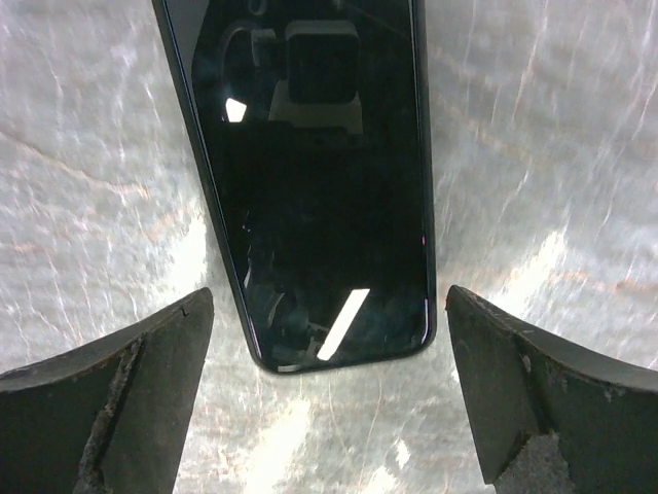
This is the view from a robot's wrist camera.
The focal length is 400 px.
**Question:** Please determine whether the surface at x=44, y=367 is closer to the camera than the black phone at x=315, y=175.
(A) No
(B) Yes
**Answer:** (B) Yes

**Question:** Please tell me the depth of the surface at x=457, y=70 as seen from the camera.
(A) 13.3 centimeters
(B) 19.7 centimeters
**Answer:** (A) 13.3 centimeters

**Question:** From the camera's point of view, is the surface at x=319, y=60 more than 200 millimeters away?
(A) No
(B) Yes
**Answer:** (A) No

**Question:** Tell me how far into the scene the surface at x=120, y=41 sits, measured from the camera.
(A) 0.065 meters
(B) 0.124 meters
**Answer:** (B) 0.124 meters

